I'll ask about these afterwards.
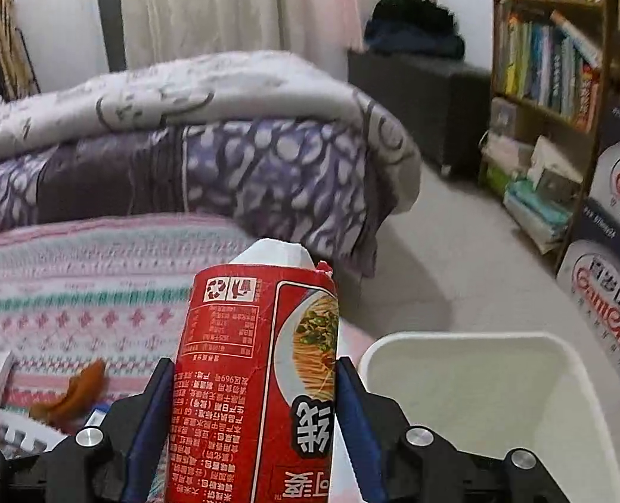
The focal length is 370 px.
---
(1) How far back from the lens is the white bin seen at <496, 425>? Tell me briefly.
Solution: Roughly 0.353 metres from the viewpoint.
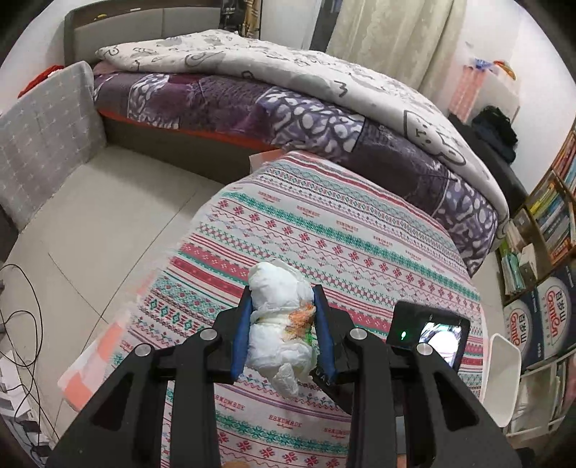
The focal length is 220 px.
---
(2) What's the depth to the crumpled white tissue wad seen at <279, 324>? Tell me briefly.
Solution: I'd say 0.095 metres.
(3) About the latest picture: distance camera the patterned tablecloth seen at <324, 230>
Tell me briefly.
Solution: 0.367 metres, roughly.
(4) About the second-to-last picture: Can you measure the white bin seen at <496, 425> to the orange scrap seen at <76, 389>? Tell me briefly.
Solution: My estimate is 0.431 metres.
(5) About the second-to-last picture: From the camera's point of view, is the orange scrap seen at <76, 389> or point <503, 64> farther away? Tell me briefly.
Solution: Point <503, 64> is the farther one.
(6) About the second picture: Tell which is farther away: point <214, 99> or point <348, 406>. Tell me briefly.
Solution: Looks like point <214, 99>.
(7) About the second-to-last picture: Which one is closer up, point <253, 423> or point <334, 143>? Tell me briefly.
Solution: It looks like point <253, 423> is nearer.
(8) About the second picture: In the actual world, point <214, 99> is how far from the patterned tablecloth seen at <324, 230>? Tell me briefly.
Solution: Close to 0.480 metres.
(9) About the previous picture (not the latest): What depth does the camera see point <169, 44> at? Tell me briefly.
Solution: It's about 2.079 metres away.
